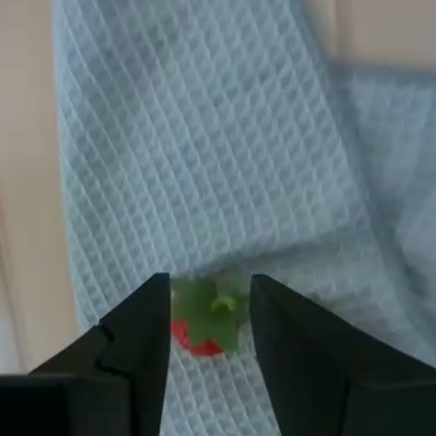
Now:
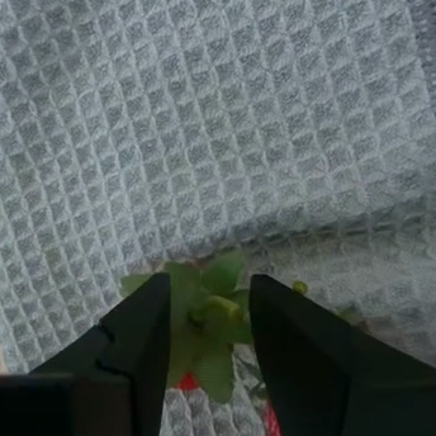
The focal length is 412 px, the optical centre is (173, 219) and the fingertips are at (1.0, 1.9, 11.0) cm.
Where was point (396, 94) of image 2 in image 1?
[328, 159]
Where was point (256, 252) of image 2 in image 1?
[251, 266]
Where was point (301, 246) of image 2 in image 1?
[279, 259]
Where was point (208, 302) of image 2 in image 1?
[223, 301]
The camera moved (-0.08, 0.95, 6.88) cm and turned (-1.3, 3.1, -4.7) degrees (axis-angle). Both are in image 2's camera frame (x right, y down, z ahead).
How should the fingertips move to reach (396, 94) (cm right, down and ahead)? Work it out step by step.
In image 1: (328, 159)
Lens distortion: small
With the camera's turn undone = (328, 159) rotated by (1.3, -3.1, 4.7) degrees = (308, 162)
Parallax in x = 308 - 396 = -88 px
Pixels from centre = 308 - 173 = 135 px
Depth = (focal length · move right - pixels from centre · move ahead) / parallax = (412 · (-0.08) - 135 · 6.88) / (-88) = (-32.96 - 928.8) / (-88) = -961.76 / (-88) = 10.9 cm
Right of the camera = (x - centre x) · depth / focal length = (396 - 173) · 10.9 / 412 = 5.9 cm
Down from the camera = (y - centre y) · depth / focal length = (94 - 219) · 10.9 / 412 = -3.3 cm
From the fingertips = (right, down, depth) - fingertips = (5.9, -3.3, 10.9) - (1.0, 1.9, 11.0) = (4.9, -5.2, -0.1) cm
Is that point where the fingertips would close? no
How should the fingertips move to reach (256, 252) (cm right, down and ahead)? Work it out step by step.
In image 1: (251, 266)
Lens distortion: small
With the camera's turn undone = (251, 266) rotated by (1.3, -3.1, 4.7) degrees = (224, 261)
Parallax in x = 224 - 256 = -32 px
Pixels from centre = 224 - 173 = 51 px
Depth = (focal length · move right - pixels from centre · move ahead) / parallax = (412 · (-0.08) - 51 · 6.88) / (-32) = (-32.96 - 350.88) / (-32) = -383.84 / (-32) = 12.0 cm
Right of the camera = (x - centre x) · depth / focal length = (256 - 173) · 12.0 / 412 = 2.4 cm
Down from the camera = (y - centre y) · depth / focal length = (252 - 219) · 12.0 / 412 = 1.0 cm
From the fingertips = (right, down, depth) - fingertips = (2.4, 1.0, 12.0) - (1.0, 1.9, 11.0) = (1.4, -0.9, 1.0) cm
Is that point where the fingertips would close? maybe
